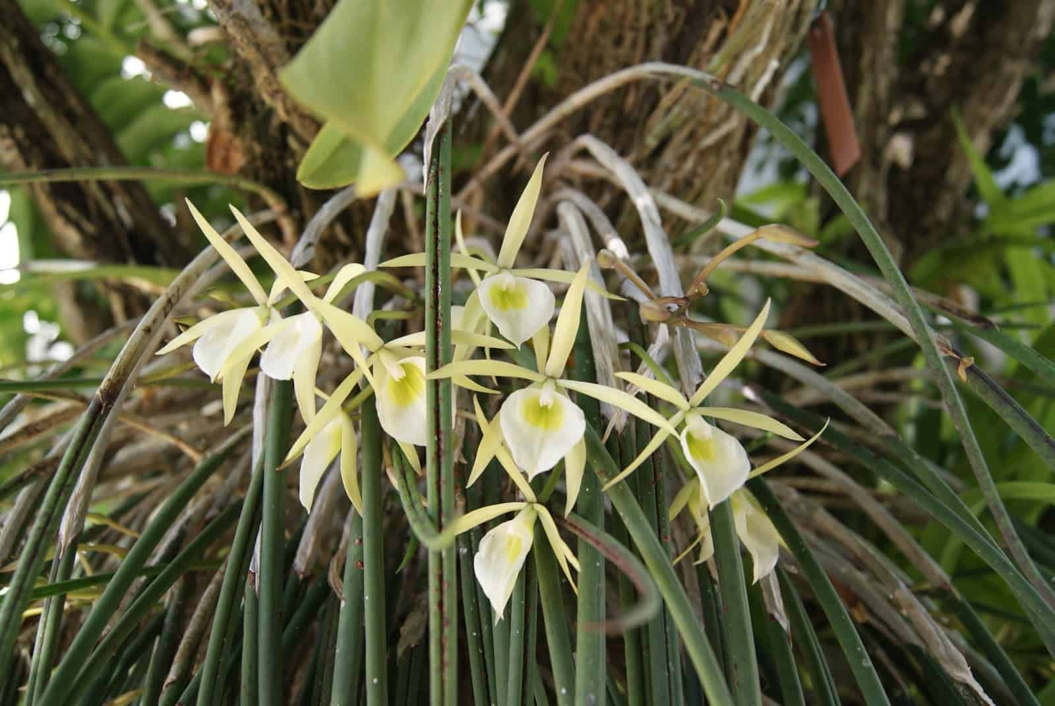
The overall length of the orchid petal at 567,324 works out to three centimetres.
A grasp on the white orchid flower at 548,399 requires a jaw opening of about seven centimetres.
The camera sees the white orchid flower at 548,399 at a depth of twenty-eight centimetres.
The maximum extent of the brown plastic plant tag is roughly eight centimetres.
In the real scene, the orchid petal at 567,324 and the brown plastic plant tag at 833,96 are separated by twenty-seven centimetres, point to point.
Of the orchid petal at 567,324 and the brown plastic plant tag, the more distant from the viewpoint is the brown plastic plant tag.
